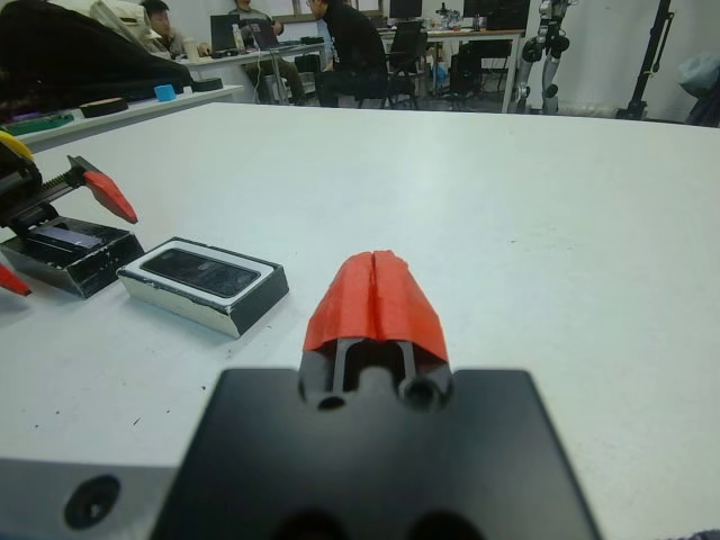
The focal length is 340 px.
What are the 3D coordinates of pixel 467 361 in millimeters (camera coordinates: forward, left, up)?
(171, -49, -36)

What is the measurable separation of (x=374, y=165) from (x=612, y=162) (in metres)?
0.282

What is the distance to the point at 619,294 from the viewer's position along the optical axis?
0.205m

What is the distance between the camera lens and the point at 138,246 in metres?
0.264

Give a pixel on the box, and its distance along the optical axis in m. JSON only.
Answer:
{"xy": [204, 287], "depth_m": 0.203}

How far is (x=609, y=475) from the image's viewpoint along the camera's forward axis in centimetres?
12.4

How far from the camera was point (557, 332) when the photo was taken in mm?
183

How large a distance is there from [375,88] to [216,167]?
212.7 cm

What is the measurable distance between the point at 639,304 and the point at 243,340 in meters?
0.234

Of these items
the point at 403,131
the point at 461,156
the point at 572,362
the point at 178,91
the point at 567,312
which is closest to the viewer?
the point at 572,362

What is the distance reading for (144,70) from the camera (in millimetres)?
1041

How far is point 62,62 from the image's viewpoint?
91.6 centimetres

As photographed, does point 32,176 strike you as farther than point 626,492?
Yes

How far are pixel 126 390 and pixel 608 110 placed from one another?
3.321 metres

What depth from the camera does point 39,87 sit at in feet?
2.990

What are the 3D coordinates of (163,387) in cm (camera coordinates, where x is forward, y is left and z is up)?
(17.1, 10.6, -4.9)

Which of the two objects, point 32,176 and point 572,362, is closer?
point 572,362

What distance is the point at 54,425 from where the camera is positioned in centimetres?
15.6
